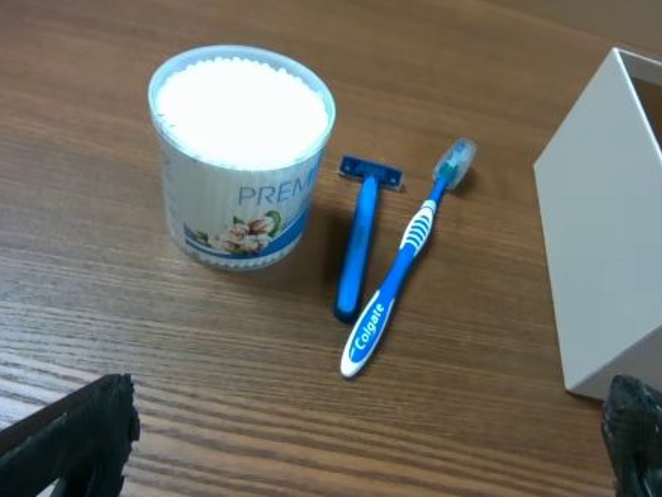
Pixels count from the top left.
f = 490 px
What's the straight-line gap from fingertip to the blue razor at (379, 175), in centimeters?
22.9
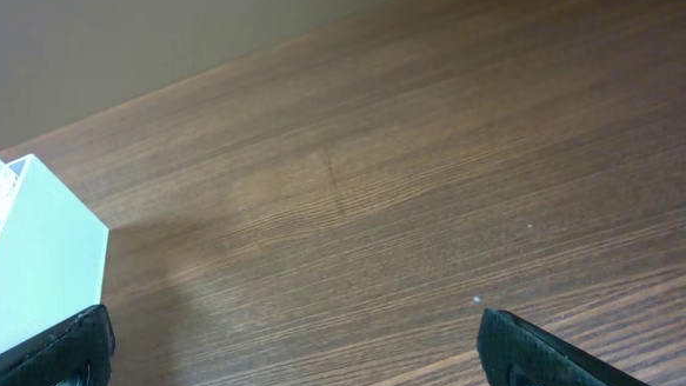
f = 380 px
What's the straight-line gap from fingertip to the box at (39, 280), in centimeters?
24.6
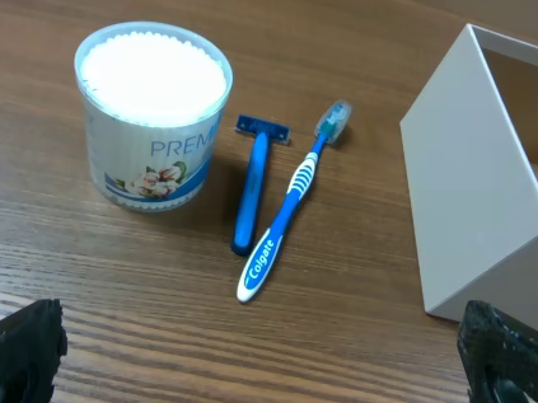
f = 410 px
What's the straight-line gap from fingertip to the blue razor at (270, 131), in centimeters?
22.9
